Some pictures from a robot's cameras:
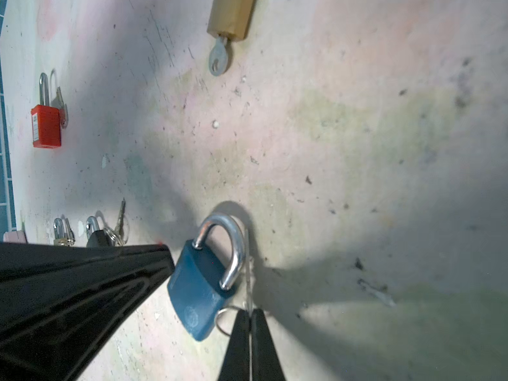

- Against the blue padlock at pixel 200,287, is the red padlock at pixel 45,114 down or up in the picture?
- Up
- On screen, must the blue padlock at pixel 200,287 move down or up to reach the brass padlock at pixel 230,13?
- Up
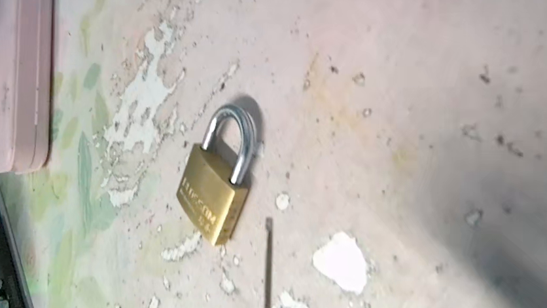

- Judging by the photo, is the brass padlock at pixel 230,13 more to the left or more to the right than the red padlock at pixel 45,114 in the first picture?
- Right
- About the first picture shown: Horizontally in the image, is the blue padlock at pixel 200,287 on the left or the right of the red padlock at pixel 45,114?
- Right
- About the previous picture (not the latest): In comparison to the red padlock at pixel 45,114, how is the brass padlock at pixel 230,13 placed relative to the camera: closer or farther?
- Closer
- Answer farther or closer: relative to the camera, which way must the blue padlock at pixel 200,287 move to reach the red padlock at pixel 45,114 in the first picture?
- Farther
